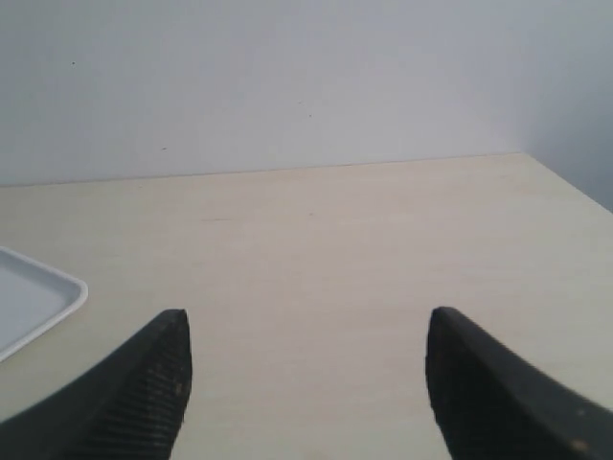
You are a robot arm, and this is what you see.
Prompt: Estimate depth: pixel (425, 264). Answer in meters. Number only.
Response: 0.462

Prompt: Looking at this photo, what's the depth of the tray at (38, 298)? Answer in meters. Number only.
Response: 0.422

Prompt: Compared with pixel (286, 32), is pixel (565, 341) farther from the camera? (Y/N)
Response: N.

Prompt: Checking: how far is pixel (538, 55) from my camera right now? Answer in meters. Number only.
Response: 0.624

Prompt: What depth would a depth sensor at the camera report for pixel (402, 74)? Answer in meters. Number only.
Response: 0.617

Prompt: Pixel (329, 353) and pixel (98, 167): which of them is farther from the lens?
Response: pixel (98, 167)

